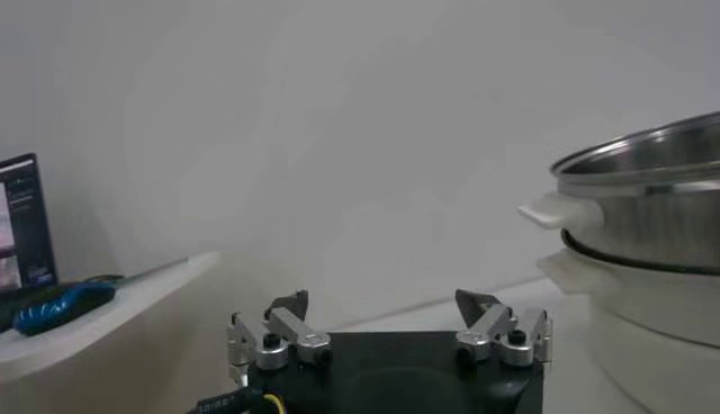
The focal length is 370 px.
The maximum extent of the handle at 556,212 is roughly 0.074 m.
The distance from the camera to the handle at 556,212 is 0.309 m.
